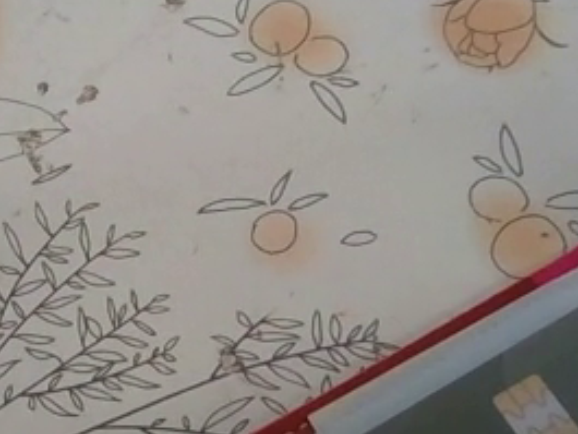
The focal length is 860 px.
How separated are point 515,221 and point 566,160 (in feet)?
0.049

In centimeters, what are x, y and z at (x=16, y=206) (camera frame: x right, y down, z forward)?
(-5.1, -0.2, 15.5)

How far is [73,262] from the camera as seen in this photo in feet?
0.496

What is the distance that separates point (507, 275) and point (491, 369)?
21 mm

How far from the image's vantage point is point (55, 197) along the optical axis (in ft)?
0.511

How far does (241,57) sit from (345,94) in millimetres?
21

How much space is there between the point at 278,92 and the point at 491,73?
3.9 centimetres

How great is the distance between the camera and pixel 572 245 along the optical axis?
158 millimetres

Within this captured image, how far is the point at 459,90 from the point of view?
169 millimetres

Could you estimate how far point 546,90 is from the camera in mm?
170

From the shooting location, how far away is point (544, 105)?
168mm

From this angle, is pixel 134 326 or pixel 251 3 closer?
pixel 134 326

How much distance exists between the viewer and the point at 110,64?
0.548ft

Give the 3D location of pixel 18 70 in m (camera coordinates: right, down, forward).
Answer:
(-0.053, -0.029, 0.166)

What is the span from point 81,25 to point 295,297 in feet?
0.229

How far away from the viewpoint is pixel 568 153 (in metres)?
0.165

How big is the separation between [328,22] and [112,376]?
0.261 feet

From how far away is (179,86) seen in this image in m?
0.166

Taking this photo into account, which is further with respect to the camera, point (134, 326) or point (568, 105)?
point (568, 105)

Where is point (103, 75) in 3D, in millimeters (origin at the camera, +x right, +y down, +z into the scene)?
(-36, -28, 166)
